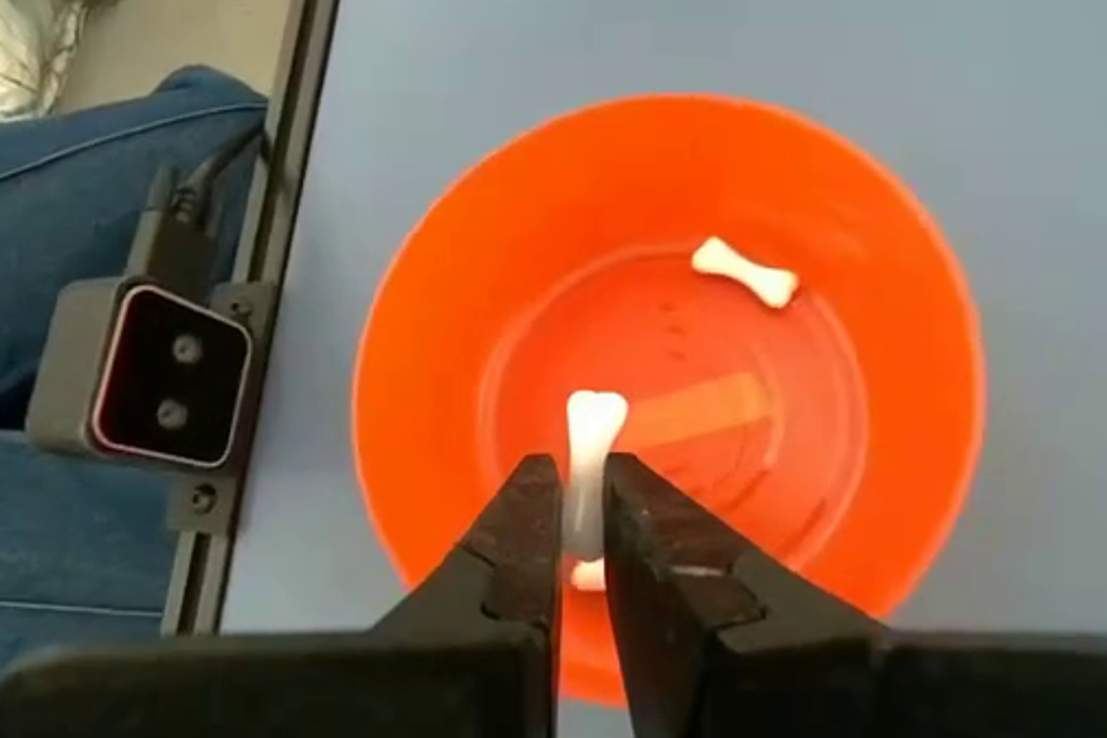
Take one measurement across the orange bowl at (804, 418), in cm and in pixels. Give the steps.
Real size ≈ 11.6 cm
Edges: (367, 326), (983, 369)
Apparent size = √((983 − 367)² + (369 − 326)²) = 617 px
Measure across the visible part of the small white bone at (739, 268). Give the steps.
Real size ≈ 2.4 cm
Edges: (699, 249), (792, 294)
Apparent size = √((792 − 699)² + (294 − 249)²) = 103 px
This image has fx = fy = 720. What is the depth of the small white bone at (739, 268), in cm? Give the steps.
Distance = focal length × real size ÷ apparent size = 720 × 2.4 ÷ 103 = 16.8 cm
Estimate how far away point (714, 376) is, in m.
0.171
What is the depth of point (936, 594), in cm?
14.7
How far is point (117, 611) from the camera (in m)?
0.431
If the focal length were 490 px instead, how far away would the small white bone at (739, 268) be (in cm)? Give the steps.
Distance = focal length × real size ÷ apparent size = 490 × 2.4 ÷ 103 = 11.4 cm
